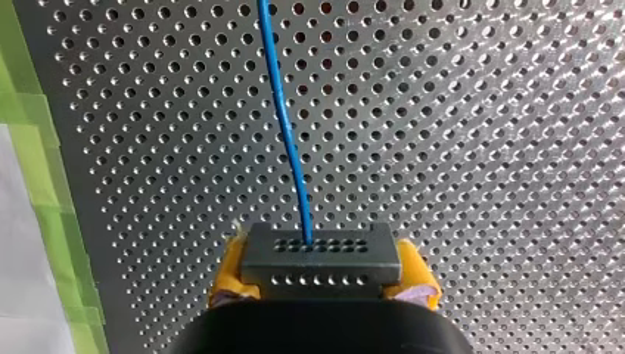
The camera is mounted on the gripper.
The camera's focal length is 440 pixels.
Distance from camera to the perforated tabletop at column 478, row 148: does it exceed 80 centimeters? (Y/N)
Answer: N
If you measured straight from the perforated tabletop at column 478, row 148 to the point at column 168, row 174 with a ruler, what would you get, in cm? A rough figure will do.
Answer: 27 centimeters
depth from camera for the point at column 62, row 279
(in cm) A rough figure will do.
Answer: 46 centimeters
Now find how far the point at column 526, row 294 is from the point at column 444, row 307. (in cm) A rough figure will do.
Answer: 8 centimeters
